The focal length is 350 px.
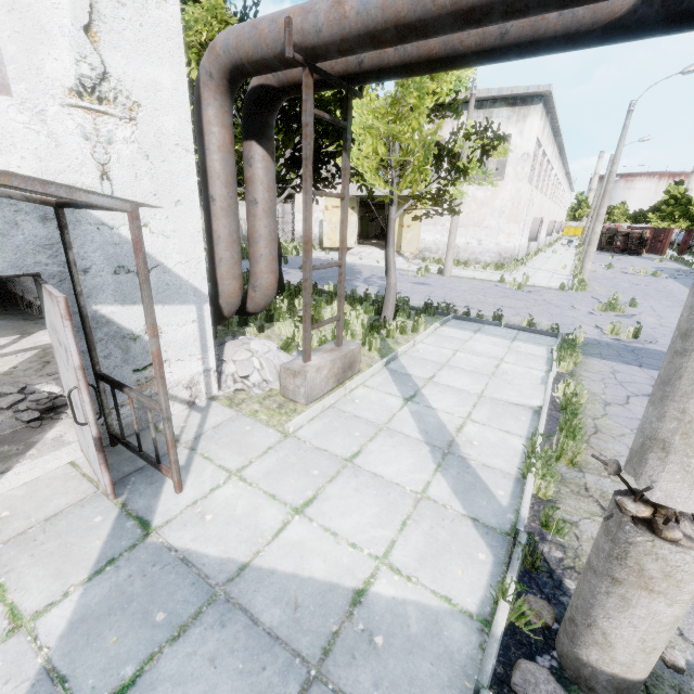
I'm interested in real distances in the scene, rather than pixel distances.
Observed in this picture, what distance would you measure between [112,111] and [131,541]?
4.54 m

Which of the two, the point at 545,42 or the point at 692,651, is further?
the point at 545,42

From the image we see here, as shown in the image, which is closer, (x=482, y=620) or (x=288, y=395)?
(x=482, y=620)

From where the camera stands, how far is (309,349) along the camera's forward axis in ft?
19.5

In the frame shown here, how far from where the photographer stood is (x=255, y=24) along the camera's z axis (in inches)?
175

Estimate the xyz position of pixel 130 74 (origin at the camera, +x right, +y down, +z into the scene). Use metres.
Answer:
(-2.44, -3.08, 3.91)

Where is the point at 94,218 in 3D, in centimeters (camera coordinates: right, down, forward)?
(-286, -146, 394)

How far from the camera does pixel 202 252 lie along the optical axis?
517cm

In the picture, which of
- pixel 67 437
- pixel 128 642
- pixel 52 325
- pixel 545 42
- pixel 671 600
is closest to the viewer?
pixel 671 600

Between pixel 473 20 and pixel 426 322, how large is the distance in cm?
780

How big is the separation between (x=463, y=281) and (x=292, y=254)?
41.9 feet

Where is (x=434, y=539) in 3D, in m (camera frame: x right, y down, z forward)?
(0.88, 1.94, 3.49)

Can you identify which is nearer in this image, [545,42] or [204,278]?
[545,42]

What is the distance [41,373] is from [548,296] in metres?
17.2

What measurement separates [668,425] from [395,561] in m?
2.45

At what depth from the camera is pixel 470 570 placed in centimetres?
319

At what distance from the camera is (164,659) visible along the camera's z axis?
8.09 feet

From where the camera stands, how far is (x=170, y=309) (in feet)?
16.3

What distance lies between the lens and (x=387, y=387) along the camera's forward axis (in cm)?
653

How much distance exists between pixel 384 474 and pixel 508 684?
7.10ft

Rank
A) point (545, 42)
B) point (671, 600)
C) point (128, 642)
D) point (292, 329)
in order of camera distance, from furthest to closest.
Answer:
point (292, 329) > point (545, 42) > point (128, 642) > point (671, 600)

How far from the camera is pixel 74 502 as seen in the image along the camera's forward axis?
3.72m

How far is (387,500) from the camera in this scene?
3941 millimetres
